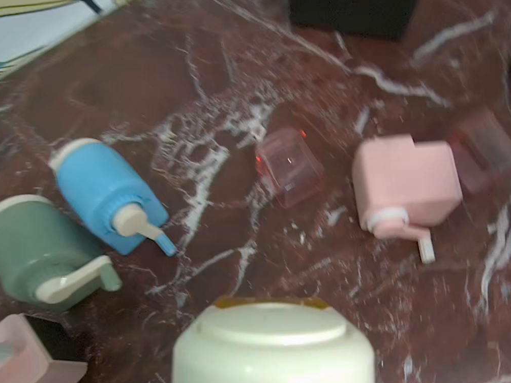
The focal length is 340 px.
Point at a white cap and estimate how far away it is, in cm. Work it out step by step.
Position in the image: (269, 362)
Opposite edges: (173, 363), (373, 363)
Apparent size = 373 − 173 = 200 px
Real size ≈ 4.4 cm
Depth = focal length × real size ÷ apparent size = 340 × 4.4 ÷ 200 = 7.5 cm
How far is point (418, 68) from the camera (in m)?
0.399
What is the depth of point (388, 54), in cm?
40.9
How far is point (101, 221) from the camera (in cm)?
27.1
